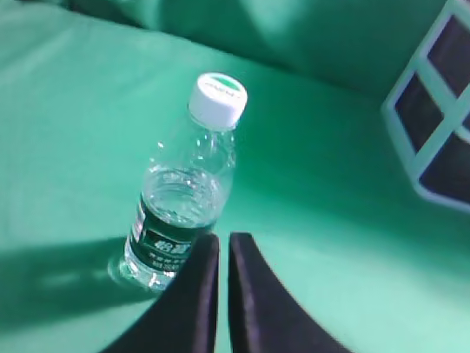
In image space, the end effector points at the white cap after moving up.
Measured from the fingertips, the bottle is 6.2 in away.
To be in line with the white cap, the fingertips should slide 0.1 in to the left.
